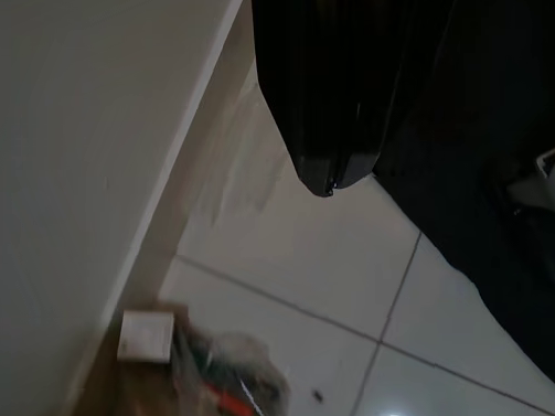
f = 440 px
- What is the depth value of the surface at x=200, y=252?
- around 74.3 cm
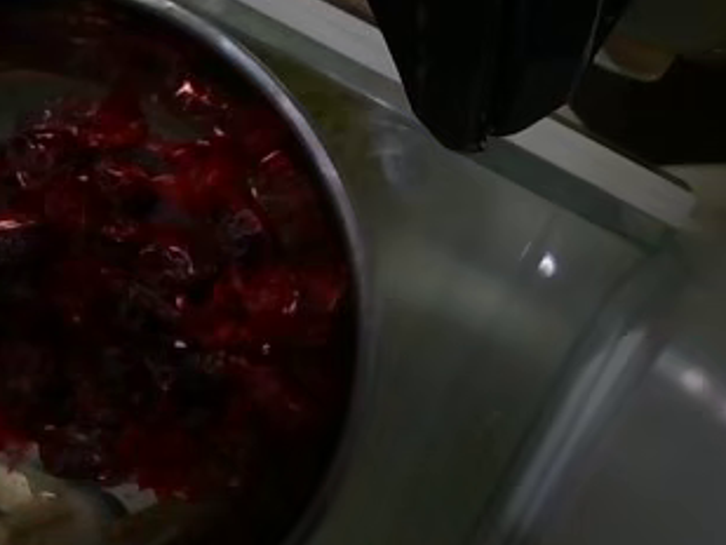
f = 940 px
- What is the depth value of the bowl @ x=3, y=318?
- around 27.7 cm
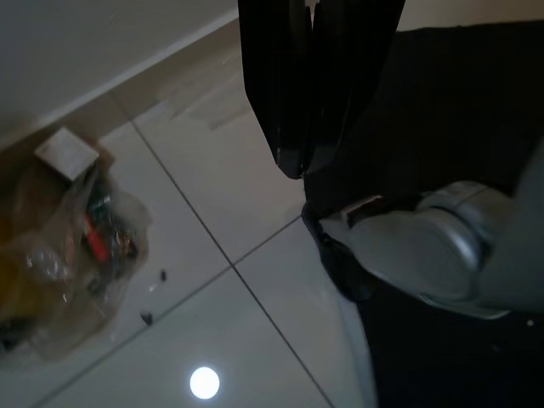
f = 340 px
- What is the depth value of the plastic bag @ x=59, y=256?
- around 49.2 cm
